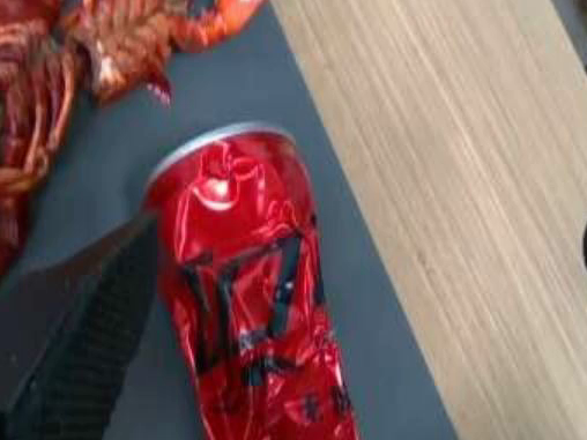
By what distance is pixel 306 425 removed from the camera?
165mm

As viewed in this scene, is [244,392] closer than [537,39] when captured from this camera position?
Yes

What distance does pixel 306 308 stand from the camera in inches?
6.82

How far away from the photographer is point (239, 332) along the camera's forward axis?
167 millimetres

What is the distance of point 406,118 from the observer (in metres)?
0.292

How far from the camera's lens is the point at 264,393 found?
0.541ft

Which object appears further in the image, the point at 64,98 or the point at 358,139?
the point at 358,139

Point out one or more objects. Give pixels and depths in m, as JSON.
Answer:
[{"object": "can", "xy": [272, 372], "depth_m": 0.166}, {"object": "counter", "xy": [462, 176], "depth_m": 0.301}]

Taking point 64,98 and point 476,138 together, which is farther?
point 476,138

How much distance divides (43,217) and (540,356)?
0.800 ft

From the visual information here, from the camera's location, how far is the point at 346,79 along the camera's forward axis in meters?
0.278

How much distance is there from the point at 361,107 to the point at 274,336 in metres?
0.134

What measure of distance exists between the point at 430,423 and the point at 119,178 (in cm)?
15.1

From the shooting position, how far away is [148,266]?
120mm

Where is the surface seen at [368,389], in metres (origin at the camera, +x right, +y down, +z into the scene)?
(0.031, 0.053, 0.233)

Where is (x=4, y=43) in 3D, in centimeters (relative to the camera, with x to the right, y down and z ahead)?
(-9.1, -4.2, 18.0)

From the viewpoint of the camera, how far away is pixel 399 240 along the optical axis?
266mm
